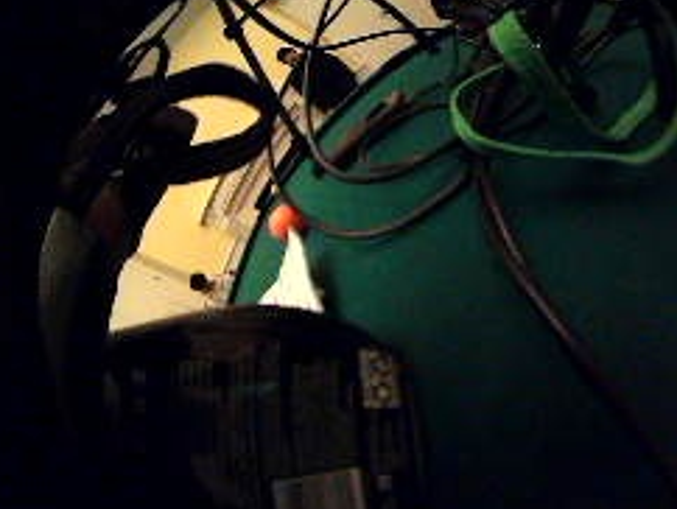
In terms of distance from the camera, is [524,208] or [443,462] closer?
[443,462]

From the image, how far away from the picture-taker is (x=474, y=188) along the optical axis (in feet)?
0.360

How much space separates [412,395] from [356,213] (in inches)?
6.94

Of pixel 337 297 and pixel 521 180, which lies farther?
pixel 337 297

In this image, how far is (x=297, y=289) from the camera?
193 mm

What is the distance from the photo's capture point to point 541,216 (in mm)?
69

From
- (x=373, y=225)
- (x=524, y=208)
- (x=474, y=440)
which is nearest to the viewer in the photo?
(x=474, y=440)

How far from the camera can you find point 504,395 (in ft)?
0.174

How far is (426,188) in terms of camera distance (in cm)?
14.6

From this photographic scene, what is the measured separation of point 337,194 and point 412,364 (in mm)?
251

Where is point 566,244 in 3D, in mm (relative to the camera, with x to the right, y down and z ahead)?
(92, -8, 55)

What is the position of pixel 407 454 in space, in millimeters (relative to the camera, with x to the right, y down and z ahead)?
(25, 84, 61)

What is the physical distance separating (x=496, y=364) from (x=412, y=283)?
0.067 metres

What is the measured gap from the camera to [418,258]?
12.5 centimetres

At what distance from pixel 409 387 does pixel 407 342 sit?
0.025 metres

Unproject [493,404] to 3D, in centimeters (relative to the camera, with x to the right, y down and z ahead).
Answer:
(5.9, 5.8, 5.5)

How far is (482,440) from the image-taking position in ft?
0.164

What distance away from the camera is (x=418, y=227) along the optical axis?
0.136 m

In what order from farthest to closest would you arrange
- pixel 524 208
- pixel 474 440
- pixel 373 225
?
pixel 373 225 → pixel 524 208 → pixel 474 440

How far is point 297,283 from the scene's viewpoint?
0.639 feet

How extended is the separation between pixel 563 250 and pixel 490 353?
0.181 ft

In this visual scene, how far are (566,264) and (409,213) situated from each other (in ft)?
0.320
